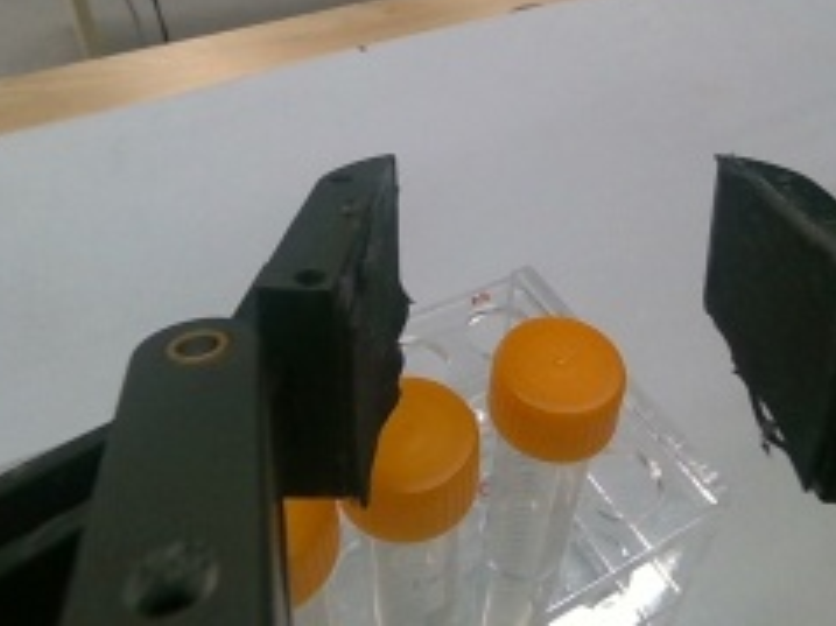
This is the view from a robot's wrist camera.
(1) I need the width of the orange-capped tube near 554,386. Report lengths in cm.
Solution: 2.0cm.
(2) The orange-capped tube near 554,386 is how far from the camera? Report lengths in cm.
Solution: 11.4cm.
